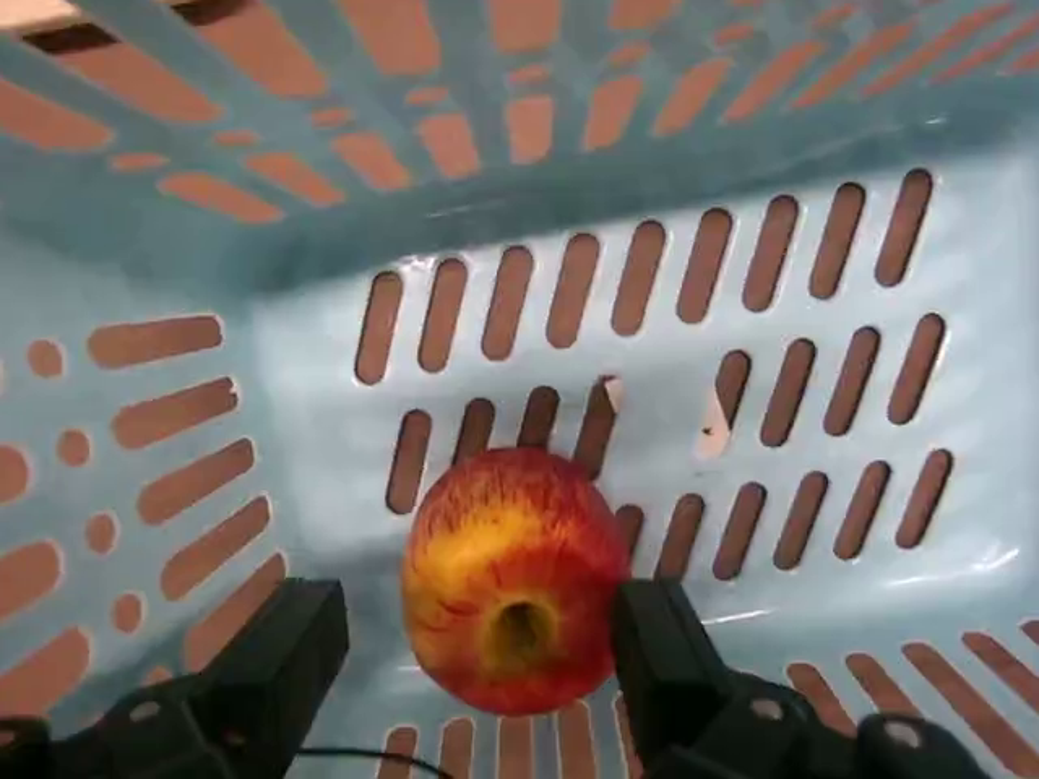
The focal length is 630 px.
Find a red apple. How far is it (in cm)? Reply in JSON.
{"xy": [513, 555], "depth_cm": 15.9}
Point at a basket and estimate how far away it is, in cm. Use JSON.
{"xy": [333, 247], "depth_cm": 20.1}
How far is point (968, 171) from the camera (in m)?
0.198
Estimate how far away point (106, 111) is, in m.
0.097
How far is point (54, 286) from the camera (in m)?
0.128
